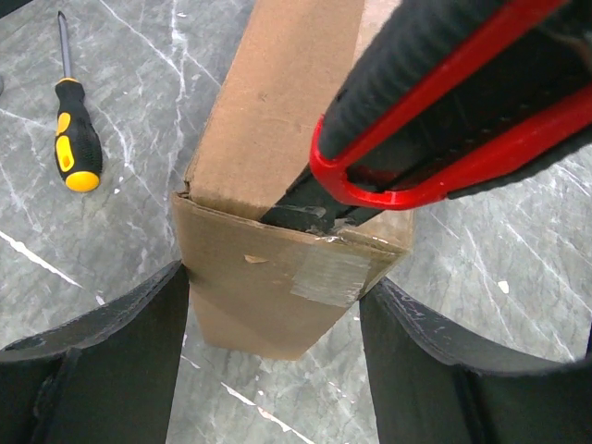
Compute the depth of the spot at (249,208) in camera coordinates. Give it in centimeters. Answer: roughly 10.1 cm
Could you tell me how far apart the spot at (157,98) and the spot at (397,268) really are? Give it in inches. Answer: roughly 9.6 in
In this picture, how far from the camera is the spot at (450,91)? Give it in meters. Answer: roughly 0.050 m
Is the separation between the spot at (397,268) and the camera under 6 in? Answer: no
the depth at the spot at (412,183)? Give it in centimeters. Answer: roughly 7.1 cm
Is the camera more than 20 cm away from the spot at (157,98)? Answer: yes
